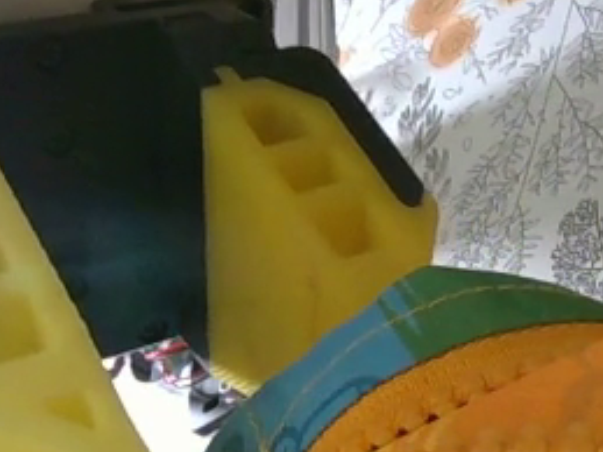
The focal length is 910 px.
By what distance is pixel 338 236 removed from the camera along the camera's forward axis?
13.4cm

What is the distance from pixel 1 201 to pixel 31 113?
3.5 centimetres

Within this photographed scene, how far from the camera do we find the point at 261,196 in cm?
13.9

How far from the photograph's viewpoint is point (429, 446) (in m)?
0.066

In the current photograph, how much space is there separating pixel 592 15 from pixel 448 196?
9.3 centimetres

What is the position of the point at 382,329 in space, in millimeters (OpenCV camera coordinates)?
(8, 10, 87)

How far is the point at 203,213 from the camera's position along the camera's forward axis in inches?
6.36

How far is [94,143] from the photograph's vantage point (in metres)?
0.160

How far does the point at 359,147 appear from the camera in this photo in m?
0.147

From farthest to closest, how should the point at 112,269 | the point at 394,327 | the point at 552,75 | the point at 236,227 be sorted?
the point at 552,75 → the point at 112,269 → the point at 236,227 → the point at 394,327

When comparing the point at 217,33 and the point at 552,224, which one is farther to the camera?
the point at 552,224

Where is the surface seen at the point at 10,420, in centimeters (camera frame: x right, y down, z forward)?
(-3.2, 2.2, 9.9)

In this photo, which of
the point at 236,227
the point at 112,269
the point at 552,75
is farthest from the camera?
the point at 552,75

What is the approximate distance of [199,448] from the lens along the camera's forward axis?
404mm

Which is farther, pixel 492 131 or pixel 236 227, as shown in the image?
pixel 492 131

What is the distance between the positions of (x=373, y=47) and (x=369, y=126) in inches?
13.93

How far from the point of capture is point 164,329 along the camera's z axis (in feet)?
0.601

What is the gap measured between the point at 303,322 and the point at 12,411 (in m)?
0.048

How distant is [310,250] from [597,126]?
237 millimetres

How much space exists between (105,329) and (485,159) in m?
0.234

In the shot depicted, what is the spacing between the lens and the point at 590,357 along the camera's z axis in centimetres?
6.8

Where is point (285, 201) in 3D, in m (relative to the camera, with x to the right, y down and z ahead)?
(-0.002, -0.003, 0.135)

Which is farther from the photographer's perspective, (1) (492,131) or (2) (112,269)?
(1) (492,131)
